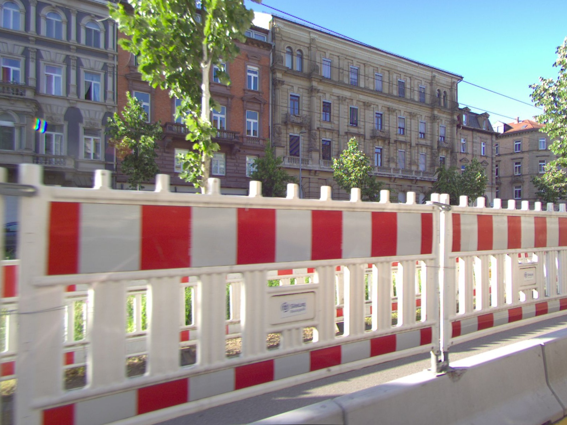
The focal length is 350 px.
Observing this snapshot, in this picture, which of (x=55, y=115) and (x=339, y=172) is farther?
(x=55, y=115)

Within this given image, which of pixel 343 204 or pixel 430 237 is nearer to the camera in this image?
pixel 430 237

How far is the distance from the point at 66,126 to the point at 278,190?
15.0 meters

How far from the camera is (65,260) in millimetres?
3004

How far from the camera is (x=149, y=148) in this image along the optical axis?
41.1ft

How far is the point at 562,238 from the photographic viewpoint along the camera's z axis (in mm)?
3094

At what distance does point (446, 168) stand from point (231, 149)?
22.0m

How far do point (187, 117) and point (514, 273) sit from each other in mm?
6289

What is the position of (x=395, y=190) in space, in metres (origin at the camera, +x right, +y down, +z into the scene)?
(12.53, -2.38, 38.13)

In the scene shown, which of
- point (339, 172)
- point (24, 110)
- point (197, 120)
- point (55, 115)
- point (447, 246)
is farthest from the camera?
point (55, 115)

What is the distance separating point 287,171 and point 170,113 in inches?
867

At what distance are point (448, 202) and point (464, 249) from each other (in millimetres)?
35206

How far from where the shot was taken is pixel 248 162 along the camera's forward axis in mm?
30936

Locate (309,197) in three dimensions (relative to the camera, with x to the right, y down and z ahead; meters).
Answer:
(2.48, -1.36, 32.94)

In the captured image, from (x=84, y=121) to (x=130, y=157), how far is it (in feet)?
50.5

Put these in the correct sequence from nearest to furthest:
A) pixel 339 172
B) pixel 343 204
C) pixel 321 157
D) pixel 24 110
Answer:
1. pixel 339 172
2. pixel 24 110
3. pixel 343 204
4. pixel 321 157

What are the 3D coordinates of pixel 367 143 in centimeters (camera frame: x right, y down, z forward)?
(894, -704, 3651)

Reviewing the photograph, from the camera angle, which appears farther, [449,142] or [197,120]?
[449,142]

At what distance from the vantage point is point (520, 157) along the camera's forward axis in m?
54.9

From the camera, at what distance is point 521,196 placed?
54589 mm

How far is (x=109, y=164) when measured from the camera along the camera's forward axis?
25857 mm

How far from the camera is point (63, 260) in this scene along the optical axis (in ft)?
10.1

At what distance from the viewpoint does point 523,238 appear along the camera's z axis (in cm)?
275
